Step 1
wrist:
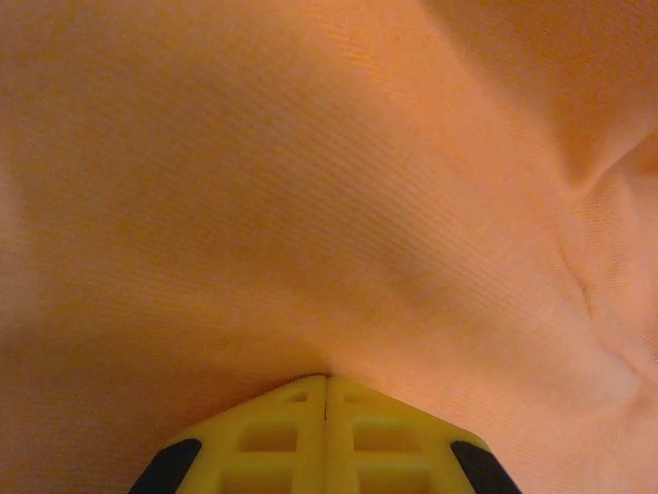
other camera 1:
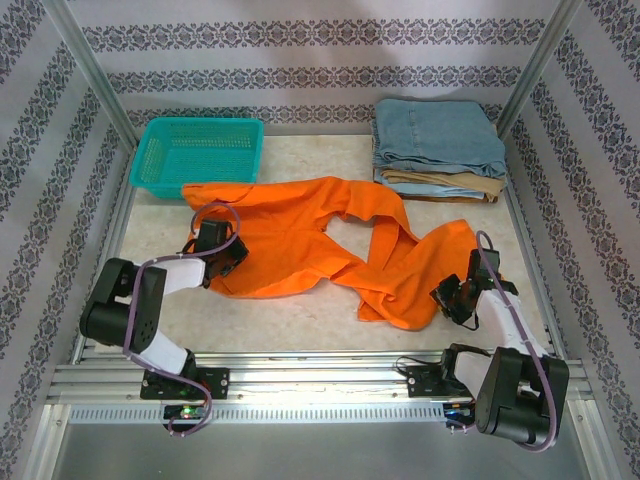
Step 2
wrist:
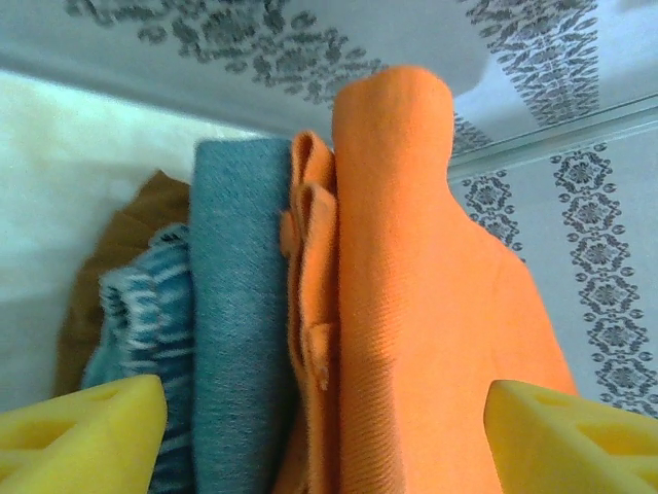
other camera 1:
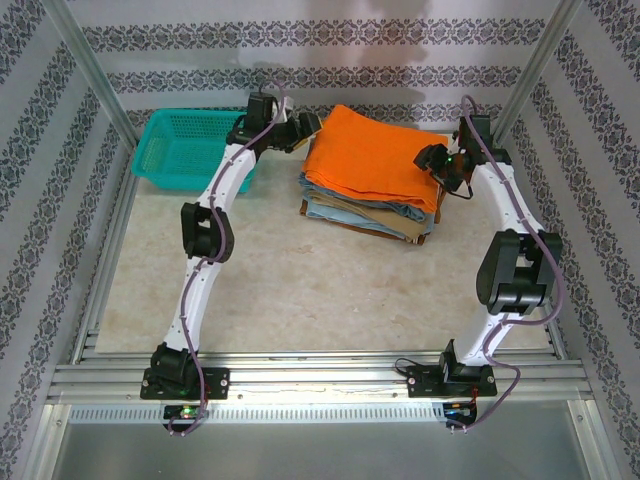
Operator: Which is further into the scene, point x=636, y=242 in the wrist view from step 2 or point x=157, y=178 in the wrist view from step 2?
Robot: point x=636, y=242 in the wrist view from step 2
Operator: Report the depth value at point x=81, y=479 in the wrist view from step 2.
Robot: 0.06 m
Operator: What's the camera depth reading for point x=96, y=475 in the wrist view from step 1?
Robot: 0.07 m
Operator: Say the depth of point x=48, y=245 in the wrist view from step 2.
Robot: 0.19 m
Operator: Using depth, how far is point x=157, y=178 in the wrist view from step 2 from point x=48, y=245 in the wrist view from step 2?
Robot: 0.07 m
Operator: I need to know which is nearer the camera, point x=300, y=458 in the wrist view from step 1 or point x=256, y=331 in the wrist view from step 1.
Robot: point x=300, y=458 in the wrist view from step 1
